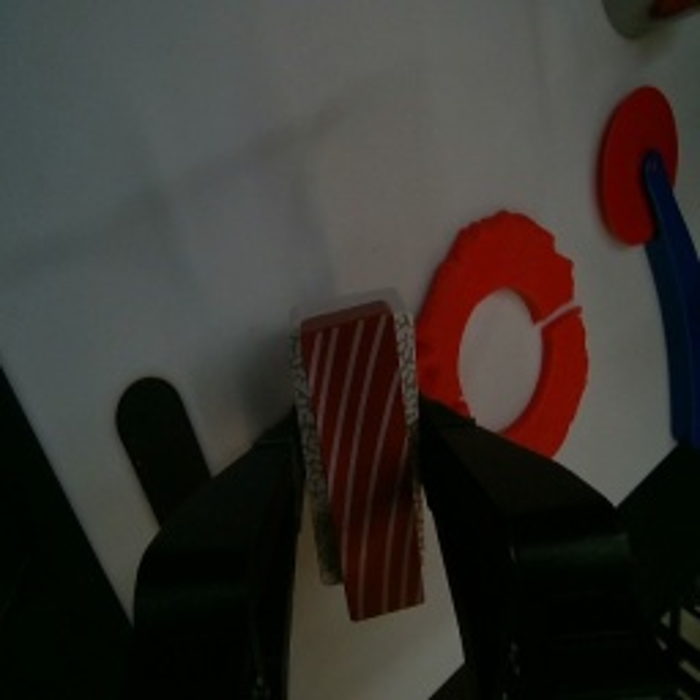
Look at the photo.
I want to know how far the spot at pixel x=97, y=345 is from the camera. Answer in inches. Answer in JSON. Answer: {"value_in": 5.0}
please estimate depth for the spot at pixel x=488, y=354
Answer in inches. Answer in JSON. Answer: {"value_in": 7.1}
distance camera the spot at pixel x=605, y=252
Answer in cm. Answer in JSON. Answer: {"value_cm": 19.6}
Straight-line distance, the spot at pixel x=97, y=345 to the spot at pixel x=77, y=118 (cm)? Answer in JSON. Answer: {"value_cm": 4.8}
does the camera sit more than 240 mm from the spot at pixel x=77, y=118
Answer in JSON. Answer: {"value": false}
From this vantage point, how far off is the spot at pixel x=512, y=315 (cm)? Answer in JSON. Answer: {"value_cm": 18.2}
